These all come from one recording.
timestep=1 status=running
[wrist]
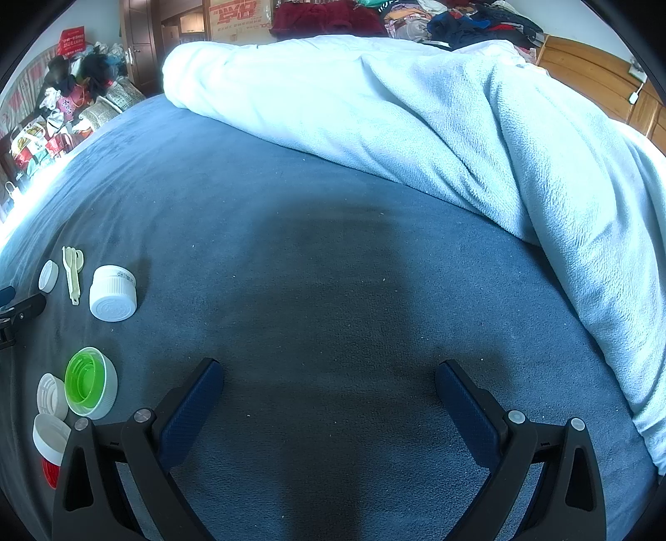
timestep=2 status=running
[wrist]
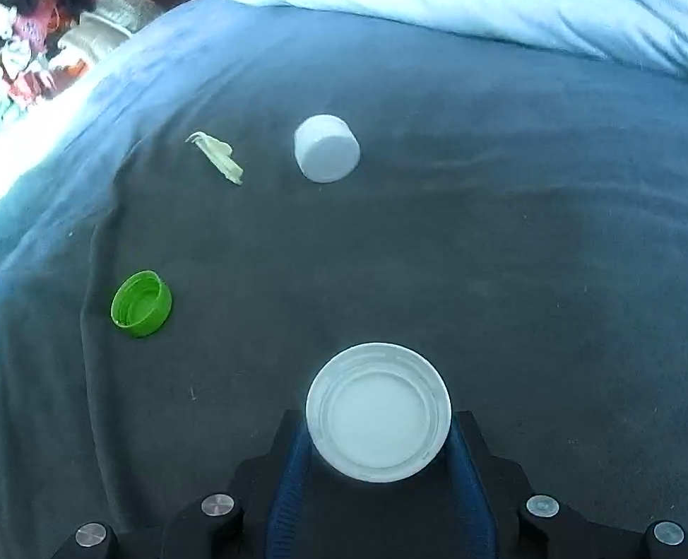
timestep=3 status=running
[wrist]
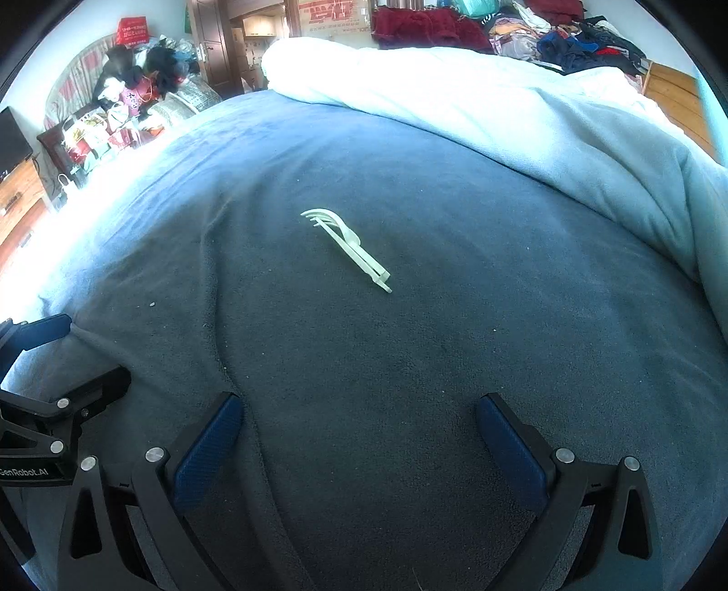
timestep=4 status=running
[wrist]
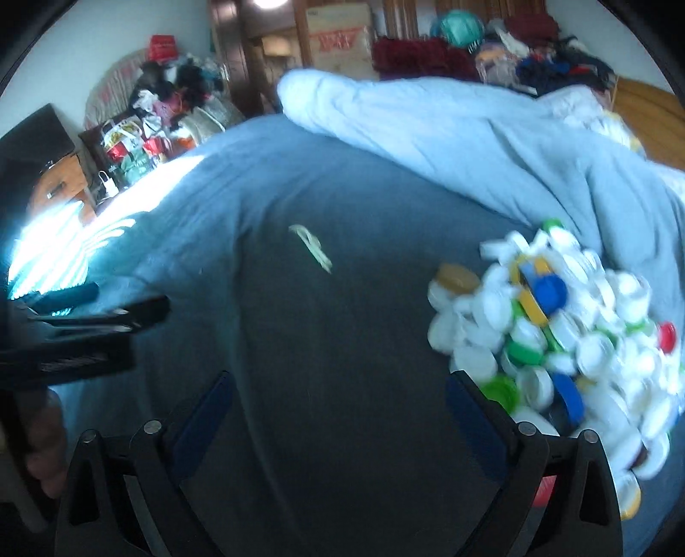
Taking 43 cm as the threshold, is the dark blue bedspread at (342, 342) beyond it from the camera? No.
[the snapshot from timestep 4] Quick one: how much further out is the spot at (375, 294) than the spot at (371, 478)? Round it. Around 9 cm.
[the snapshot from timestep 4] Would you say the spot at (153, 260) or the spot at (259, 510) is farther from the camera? The spot at (153, 260).
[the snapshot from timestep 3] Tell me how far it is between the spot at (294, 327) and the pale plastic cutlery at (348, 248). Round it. Around 5 cm.
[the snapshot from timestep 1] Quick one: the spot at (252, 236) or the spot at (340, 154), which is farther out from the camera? The spot at (340, 154).
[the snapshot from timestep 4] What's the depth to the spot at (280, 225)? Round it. Around 29 cm.
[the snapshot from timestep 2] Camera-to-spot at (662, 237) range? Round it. Around 14 cm.
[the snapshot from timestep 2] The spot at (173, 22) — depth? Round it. Around 85 cm.
